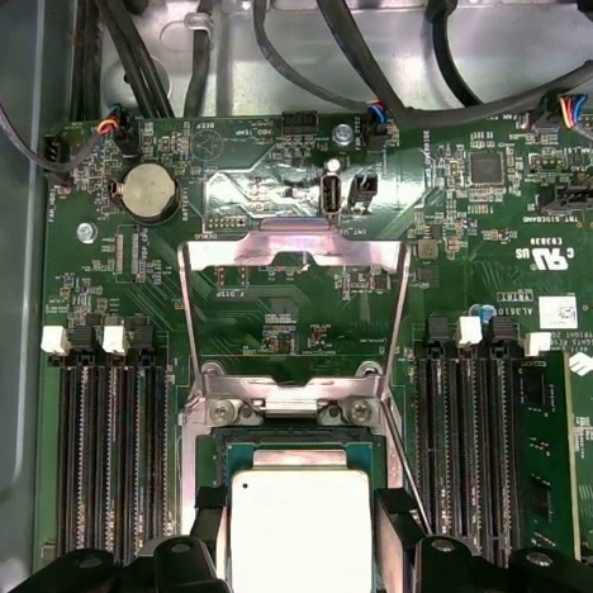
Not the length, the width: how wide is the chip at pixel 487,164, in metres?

0.011

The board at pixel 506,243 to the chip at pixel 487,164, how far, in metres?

0.030

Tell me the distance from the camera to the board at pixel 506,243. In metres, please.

0.178

